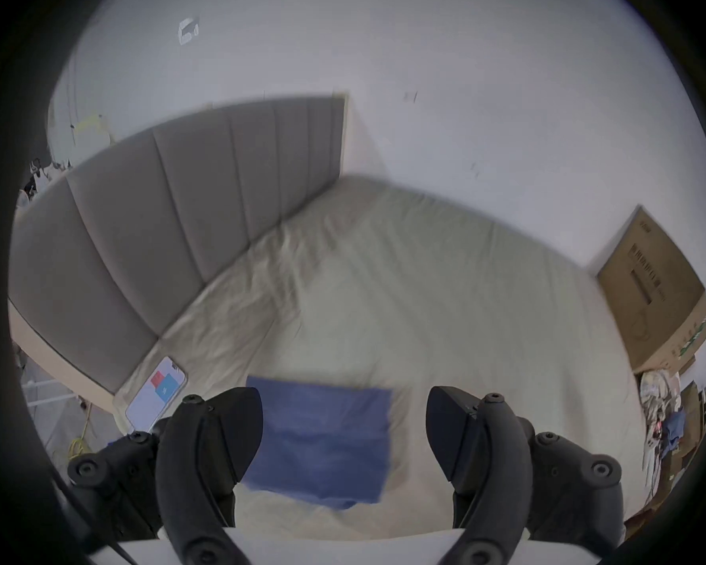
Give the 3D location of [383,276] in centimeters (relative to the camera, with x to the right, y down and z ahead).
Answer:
(7.2, -1.4, 51.7)

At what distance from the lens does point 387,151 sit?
34.74 inches

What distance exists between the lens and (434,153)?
0.82m

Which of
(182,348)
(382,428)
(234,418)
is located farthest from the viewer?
(182,348)

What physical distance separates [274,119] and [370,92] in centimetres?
54.1

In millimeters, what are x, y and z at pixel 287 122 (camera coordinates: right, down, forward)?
(-173, -434, 491)

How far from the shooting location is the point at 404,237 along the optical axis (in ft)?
2.11

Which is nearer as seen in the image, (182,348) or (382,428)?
(382,428)

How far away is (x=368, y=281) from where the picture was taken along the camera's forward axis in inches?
19.73

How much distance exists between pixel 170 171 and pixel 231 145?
151 mm

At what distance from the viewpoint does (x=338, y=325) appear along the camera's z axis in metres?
0.41

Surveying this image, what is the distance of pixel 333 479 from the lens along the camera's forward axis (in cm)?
22.9

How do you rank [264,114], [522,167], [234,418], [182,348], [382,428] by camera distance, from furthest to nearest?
[522,167] > [264,114] > [182,348] > [382,428] > [234,418]

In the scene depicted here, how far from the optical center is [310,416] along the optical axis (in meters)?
0.28

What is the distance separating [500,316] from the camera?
0.47 meters

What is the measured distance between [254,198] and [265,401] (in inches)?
18.17

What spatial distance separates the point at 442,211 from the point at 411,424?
773 mm

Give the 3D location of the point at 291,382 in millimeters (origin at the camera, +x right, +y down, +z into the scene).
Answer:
(-96, 159, 324)

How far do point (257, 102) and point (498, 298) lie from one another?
2.491ft

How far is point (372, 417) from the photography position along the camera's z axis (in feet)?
0.97

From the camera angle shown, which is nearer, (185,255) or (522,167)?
(185,255)

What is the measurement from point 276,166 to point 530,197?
1013mm

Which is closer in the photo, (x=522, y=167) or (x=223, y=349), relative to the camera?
(x=223, y=349)
